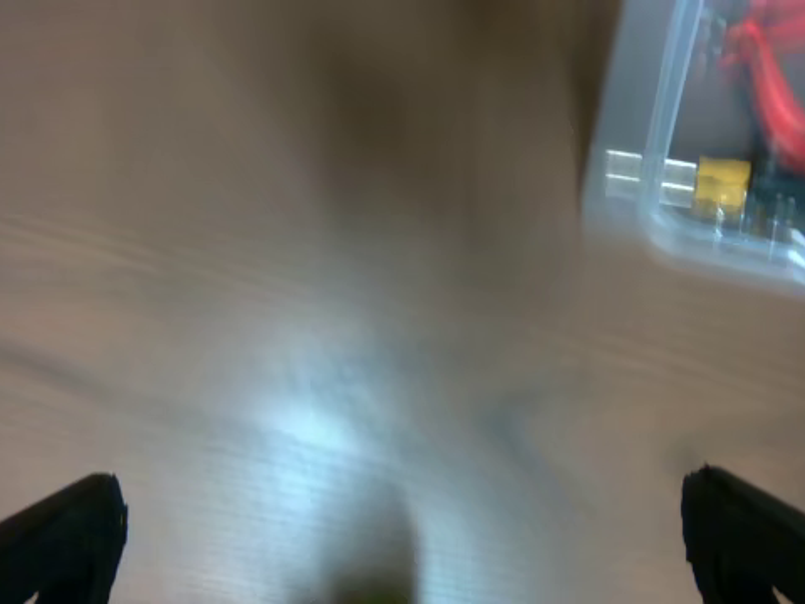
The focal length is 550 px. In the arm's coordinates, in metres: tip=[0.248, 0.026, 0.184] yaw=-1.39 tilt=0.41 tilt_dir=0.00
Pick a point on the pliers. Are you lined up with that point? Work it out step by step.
Pliers: at (784, 24)
Spot straight below the gripper: (389, 348)
Gap right in the picture ≈ 0.203 m
Gap up in the picture ≈ 0.173 m
Picture right, in the arm's axes = (cos(yaw), sin(yaw)) = (cos(-1.39), sin(-1.39)) = (0.180, -0.984)
Picture up, in the arm's axes = (-sin(yaw), cos(yaw)) = (0.984, 0.180)
Move = gap right × picture right + gap up × picture up = 0.203 × (0.180, -0.984) + 0.173 × (0.984, 0.180) = (0.207, -0.169) m
New position = tip + move = (0.248, 0.026) + (0.207, -0.169) = (0.455, -0.143) m
Length of the move = √(0.207² + (-0.169)²) = 0.267 m
Lined up (within 0.02 m)? 0.267 ≥ 0.02, so no
